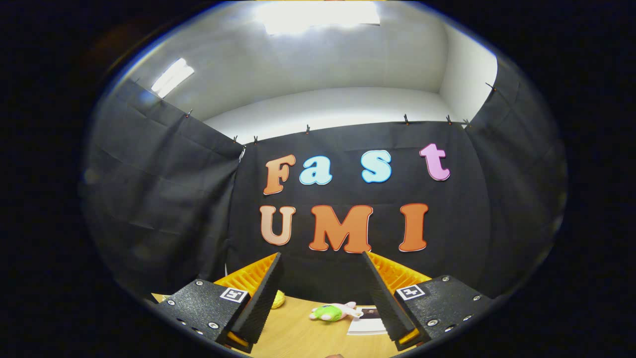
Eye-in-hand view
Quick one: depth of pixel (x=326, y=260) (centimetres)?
That's 84.4cm.

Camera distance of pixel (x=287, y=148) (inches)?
Maybe 53.6in.

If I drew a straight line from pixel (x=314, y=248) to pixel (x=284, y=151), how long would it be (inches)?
Estimated: 36.5in.

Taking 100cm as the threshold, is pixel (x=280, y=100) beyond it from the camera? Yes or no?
yes

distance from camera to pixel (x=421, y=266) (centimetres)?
About 64.0cm.

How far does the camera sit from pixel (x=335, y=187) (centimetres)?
About 102.9cm from the camera.

